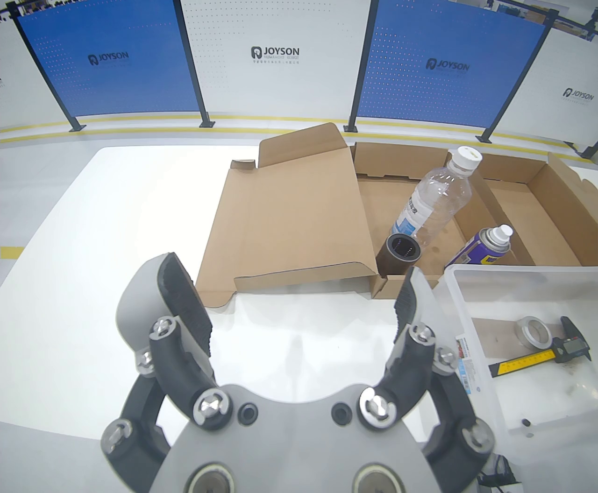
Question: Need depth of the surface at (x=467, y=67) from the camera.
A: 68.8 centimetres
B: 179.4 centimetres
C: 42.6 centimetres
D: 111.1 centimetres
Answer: B

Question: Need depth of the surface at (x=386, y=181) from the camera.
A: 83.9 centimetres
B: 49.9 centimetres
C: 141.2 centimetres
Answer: B

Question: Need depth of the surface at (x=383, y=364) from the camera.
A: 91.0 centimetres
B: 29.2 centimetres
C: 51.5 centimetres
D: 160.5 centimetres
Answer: B

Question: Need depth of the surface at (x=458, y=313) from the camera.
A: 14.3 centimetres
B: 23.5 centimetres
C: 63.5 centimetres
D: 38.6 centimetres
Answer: B

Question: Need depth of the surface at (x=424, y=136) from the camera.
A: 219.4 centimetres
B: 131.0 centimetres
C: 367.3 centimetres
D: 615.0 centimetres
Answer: A

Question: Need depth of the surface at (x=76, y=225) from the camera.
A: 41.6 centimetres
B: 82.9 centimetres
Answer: A

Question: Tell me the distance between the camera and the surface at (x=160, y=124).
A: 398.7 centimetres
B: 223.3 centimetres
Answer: B

